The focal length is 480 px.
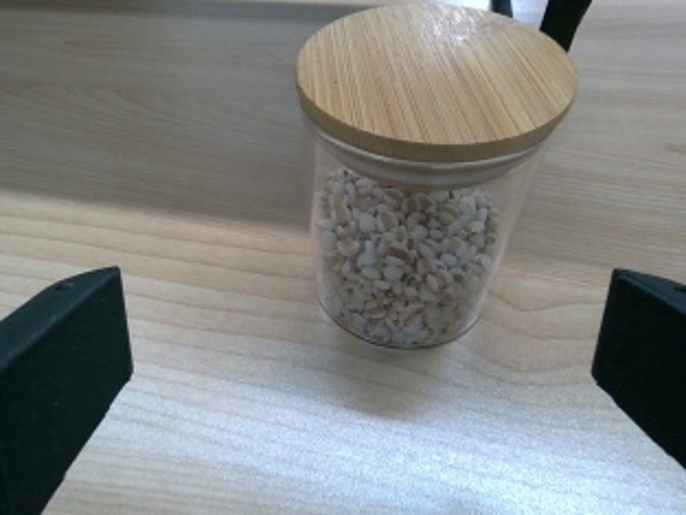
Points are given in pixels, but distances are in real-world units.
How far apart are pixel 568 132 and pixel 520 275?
0.10 meters

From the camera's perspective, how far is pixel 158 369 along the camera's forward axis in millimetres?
173

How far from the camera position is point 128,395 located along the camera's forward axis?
0.17m

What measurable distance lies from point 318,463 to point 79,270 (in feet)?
0.44

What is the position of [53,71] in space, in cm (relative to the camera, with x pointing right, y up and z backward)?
(-19.7, 12.7, -31.1)

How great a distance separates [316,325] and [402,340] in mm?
34

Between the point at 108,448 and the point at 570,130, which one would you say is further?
the point at 570,130

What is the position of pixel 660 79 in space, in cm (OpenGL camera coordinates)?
(18.8, 10.5, -29.1)

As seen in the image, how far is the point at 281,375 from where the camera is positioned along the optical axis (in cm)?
17.4

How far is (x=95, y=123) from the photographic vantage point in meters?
0.27

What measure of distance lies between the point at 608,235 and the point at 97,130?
268mm

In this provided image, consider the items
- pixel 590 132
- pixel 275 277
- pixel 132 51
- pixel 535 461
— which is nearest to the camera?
pixel 535 461

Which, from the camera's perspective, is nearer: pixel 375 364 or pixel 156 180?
pixel 375 364

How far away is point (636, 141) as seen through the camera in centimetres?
25.3

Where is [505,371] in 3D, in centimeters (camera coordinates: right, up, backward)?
(5.8, -4.1, -17.4)

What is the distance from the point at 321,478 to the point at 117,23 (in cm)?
36.8

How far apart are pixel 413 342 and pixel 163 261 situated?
0.11 m

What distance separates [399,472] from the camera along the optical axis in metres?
0.15

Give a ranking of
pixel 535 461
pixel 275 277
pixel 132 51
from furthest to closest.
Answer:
pixel 132 51, pixel 275 277, pixel 535 461

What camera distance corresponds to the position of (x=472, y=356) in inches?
7.02

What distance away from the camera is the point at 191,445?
15.7cm

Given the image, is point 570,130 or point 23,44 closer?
point 570,130

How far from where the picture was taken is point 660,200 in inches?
8.92
